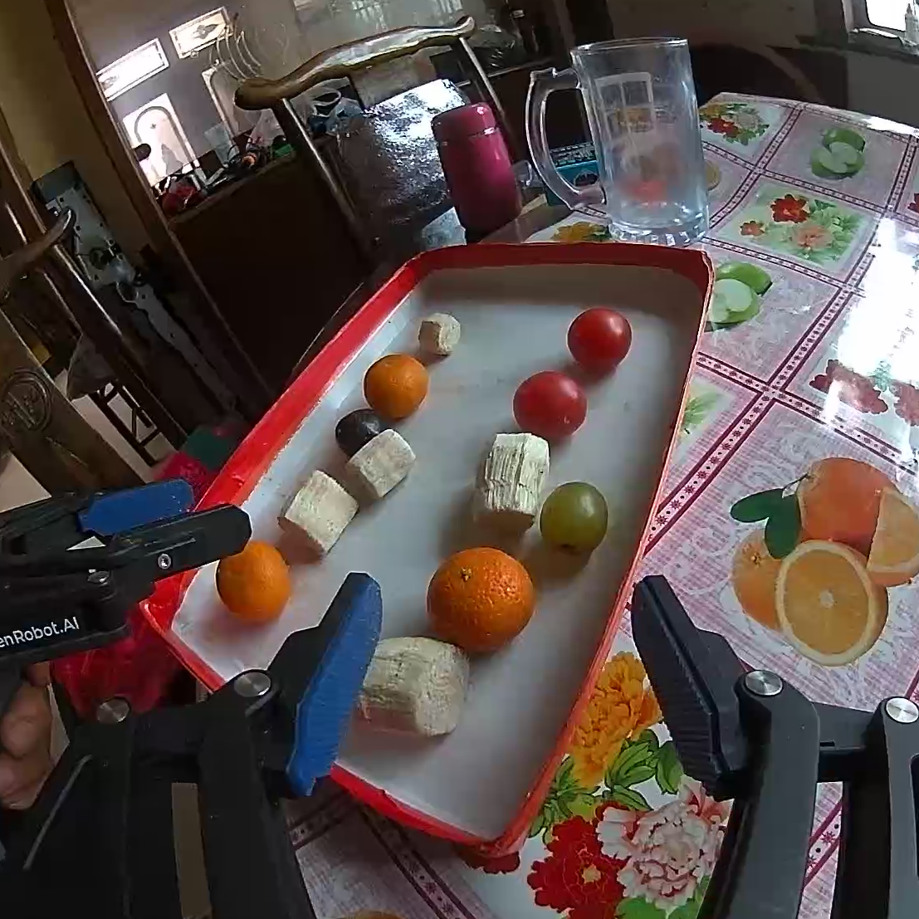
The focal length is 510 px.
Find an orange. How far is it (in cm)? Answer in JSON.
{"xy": [481, 598], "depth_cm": 15.7}
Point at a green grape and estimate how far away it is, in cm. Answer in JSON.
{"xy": [574, 515], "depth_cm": 18.0}
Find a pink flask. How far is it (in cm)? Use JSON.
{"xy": [475, 158], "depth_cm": 44.9}
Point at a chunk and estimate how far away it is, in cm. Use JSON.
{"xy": [413, 683], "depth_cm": 14.1}
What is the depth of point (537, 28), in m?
1.18
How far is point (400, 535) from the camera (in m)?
0.22
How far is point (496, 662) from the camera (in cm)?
17.0
